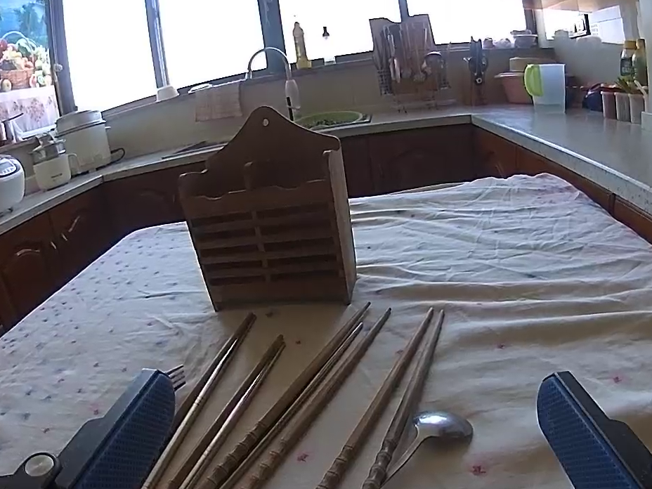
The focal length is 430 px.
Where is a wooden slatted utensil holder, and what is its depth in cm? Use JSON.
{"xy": [265, 210], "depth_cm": 37.4}
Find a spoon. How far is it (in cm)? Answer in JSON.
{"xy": [445, 426], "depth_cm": 23.0}
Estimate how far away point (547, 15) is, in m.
1.719
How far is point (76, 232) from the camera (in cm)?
133.6
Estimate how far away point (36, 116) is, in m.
1.829
